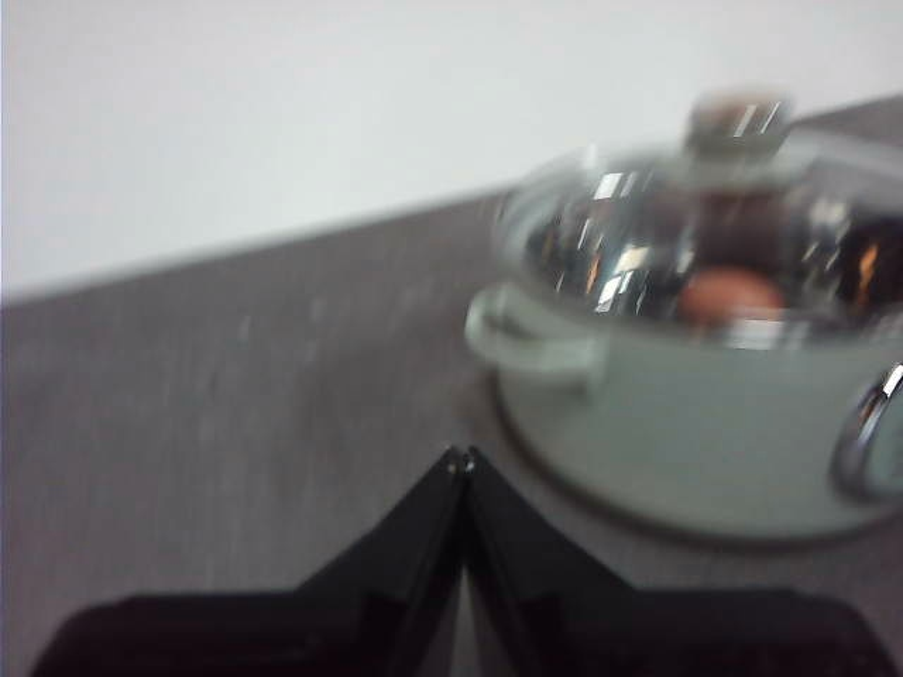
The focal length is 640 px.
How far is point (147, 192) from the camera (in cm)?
67.7
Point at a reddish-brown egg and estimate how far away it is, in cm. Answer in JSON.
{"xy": [730, 295], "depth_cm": 38.5}
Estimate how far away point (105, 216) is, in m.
0.675
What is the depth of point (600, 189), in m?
0.418
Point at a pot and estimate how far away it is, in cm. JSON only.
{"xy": [706, 409], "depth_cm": 25.7}
